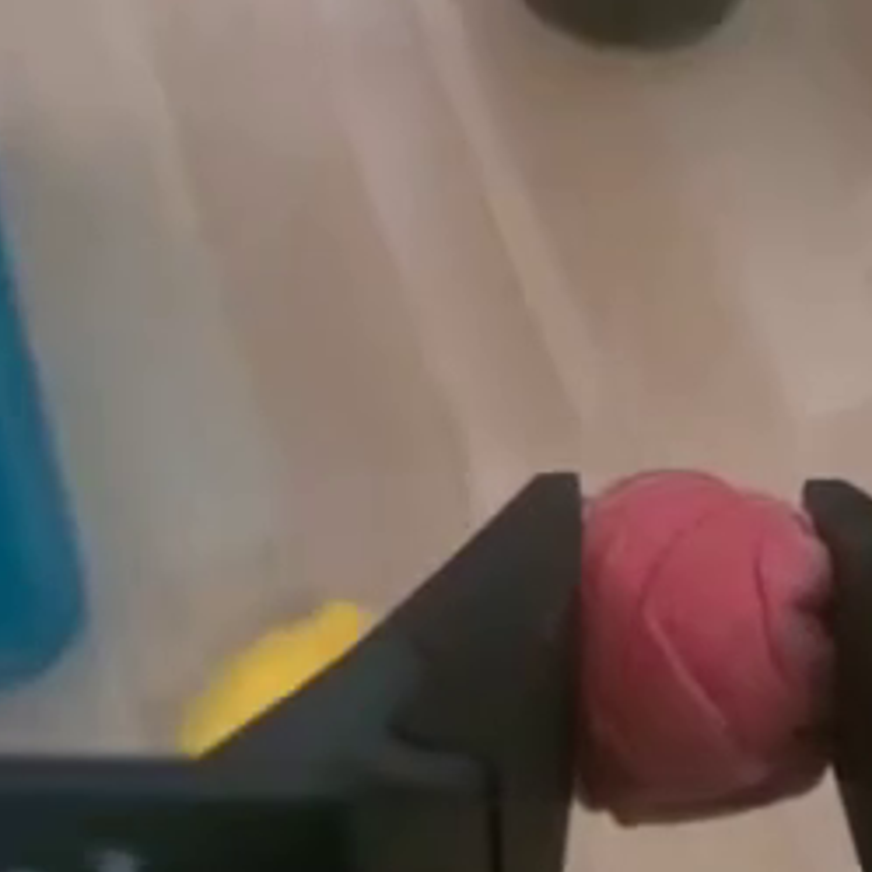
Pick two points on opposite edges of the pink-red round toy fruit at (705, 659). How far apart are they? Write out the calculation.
Real size ≈ 2.7 cm
Edges: (705, 474), (705, 814)
Apparent size = 814 - 474 = 340 px
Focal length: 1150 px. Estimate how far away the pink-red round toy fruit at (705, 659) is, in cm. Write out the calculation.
Depth = focal length · real size / apparent size = 1150 · 2.7 / 340 = 9.1 cm
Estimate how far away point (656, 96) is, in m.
0.368
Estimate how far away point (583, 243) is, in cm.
34.4
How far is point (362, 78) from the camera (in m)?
0.361
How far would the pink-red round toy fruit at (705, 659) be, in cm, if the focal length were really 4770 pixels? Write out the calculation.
Depth = focal length · real size / apparent size = 4770 · 2.7 / 340 = 37.9 cm
